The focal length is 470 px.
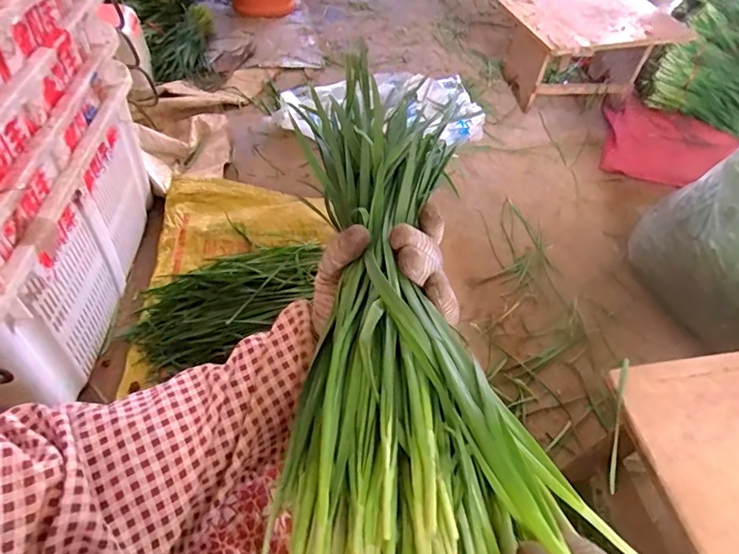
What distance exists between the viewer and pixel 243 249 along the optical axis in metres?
1.096

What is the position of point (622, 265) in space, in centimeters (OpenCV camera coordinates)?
(62.6, -3.3, 117.7)

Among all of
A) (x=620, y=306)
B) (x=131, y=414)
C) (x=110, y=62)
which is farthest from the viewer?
(x=620, y=306)

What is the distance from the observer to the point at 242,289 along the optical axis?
3.004 feet

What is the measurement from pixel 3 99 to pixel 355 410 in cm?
62.7

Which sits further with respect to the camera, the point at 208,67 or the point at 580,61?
the point at 580,61

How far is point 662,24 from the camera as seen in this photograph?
4.716 ft

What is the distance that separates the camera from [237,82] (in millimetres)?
1566

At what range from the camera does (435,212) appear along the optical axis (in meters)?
0.331

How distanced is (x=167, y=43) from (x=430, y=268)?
5.587 feet

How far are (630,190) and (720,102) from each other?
0.567 meters

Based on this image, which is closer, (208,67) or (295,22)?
(208,67)

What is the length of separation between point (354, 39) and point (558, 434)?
1677 millimetres

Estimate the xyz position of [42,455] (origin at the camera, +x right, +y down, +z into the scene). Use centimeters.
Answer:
(-18.0, 9.8, 26.8)

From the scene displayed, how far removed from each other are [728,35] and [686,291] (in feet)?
4.001

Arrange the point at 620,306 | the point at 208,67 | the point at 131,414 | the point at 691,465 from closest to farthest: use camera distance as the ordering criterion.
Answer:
the point at 131,414, the point at 691,465, the point at 620,306, the point at 208,67

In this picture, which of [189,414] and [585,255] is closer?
[189,414]

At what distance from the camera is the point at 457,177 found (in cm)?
134.9

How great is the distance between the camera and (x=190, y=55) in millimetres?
1572

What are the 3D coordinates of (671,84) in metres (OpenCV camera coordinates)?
(1.055, -0.678, 1.617)

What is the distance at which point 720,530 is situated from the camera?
1.565 ft

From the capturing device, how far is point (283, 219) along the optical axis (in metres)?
1.170

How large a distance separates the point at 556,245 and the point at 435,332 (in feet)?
3.404
